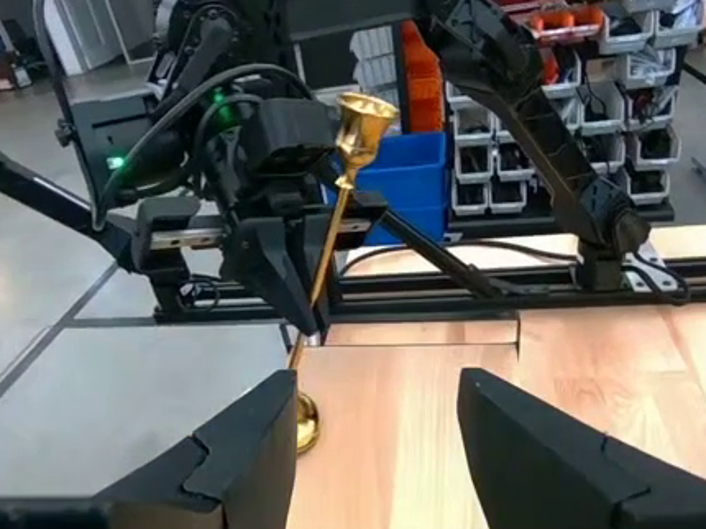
<question>Please estimate how far the shiny fluted brass candlestick holder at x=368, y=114 lies ahead of the gripper tips along its pointing axis. In cm, please. Roughly is fine.</question>
<answer>Approx. 21 centimeters.</answer>
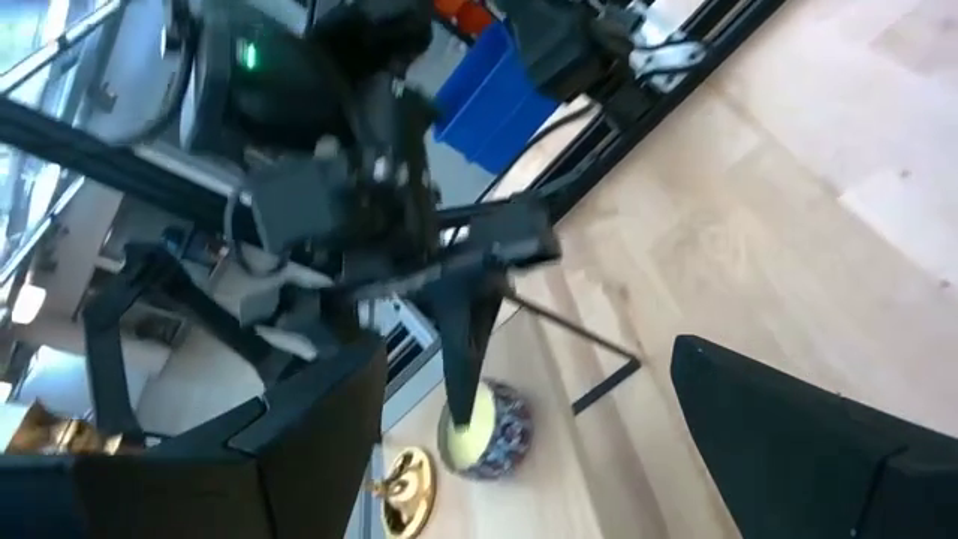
<question>Please estimate how far the blue-patterned candle cup lies ahead of the gripper tips along its pointing axis. In cm, please. Roughly is fine.</question>
<answer>Approx. 13 centimeters.</answer>
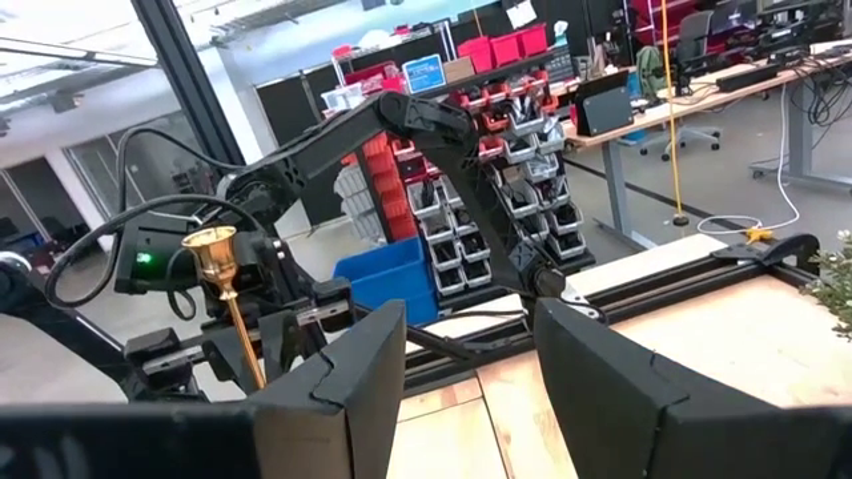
<question>Please estimate how far the shiny fluted brass candlestick holder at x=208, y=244 lies ahead of the gripper tips along its pointing axis. In cm, please. Roughly is fine.</question>
<answer>Approx. 21 centimeters.</answer>
